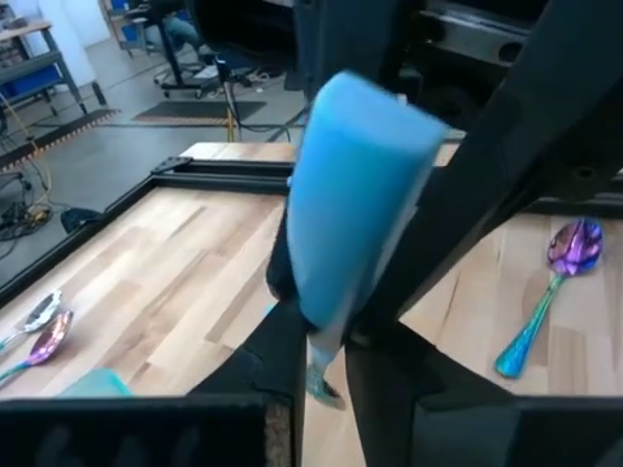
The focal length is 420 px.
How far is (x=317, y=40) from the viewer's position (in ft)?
0.314

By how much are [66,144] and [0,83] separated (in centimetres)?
76.0

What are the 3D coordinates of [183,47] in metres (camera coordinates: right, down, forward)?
(-1.450, -2.102, 4.664)

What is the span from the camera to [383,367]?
2.88 inches

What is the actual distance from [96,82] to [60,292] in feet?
17.348

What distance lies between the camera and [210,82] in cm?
412.8

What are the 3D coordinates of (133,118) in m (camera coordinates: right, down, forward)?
(-1.772, -1.137, 4.059)

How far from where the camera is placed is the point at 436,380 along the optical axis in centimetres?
6.4

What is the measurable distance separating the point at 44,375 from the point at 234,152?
0.503 m

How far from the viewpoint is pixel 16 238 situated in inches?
98.46

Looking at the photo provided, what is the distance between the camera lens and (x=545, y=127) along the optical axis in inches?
3.04

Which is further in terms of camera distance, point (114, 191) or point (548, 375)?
point (114, 191)

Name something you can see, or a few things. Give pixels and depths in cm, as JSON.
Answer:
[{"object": "purple spoon", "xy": [566, 247], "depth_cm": 42.3}, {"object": "teal handle", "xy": [316, 305], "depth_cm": 8.4}]

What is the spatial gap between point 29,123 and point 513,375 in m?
4.788

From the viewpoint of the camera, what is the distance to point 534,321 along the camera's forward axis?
14.99 inches

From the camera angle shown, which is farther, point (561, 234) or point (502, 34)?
point (561, 234)

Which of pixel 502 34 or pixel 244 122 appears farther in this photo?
pixel 244 122

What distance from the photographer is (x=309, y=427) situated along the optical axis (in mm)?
334
